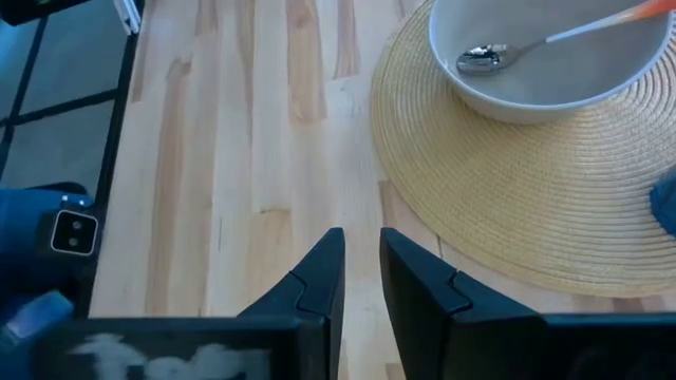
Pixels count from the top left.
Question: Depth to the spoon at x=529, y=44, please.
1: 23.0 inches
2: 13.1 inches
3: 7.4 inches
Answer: 2

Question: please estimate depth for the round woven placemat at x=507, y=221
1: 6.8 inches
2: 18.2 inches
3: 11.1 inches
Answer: 3

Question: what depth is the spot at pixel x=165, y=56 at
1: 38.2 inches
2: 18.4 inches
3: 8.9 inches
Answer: 2

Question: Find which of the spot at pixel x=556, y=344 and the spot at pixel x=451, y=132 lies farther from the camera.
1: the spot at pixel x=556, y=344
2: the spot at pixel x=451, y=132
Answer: 2

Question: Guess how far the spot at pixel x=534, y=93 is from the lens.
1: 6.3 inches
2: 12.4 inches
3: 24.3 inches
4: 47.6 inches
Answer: 2

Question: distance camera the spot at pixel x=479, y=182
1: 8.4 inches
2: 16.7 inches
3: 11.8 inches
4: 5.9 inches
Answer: 3

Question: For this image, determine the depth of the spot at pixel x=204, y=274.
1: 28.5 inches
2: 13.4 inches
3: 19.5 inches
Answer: 2

